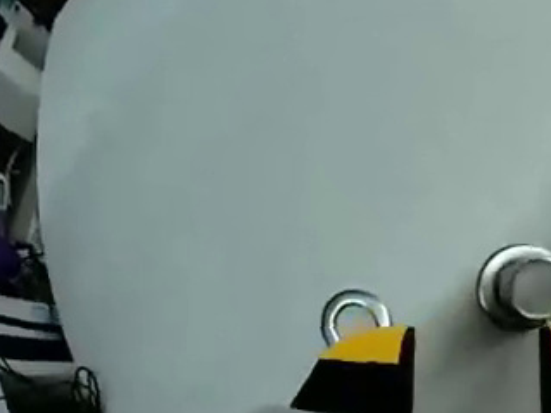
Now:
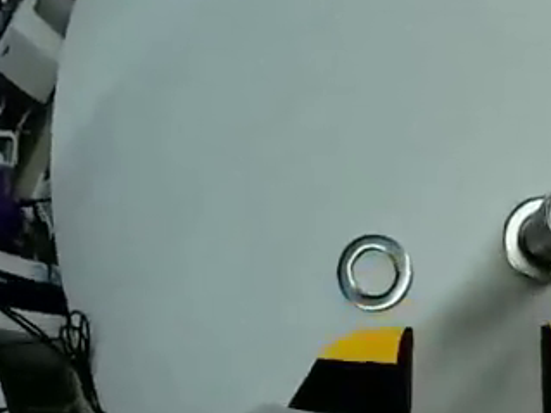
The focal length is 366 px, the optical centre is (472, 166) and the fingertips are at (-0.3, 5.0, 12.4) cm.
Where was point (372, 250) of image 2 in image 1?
[352, 305]
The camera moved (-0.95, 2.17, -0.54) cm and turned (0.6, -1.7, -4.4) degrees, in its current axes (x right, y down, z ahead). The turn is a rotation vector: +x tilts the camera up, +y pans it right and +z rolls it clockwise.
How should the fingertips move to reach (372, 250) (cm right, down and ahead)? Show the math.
Match in image 1: (352, 305)
Lens distortion: too large to triangulate
Depth ≈ 16.5 cm
Right of the camera ≈ -4.7 cm
Down from the camera ≈ 4.0 cm
From the fingertips = (right, down, depth) − fingertips = (-4.7, 4.0, 16.5) − (-0.3, 5.0, 12.4) = (-4.4, -1.0, 4.1) cm
If I closed now, would that point be between the fingertips? no
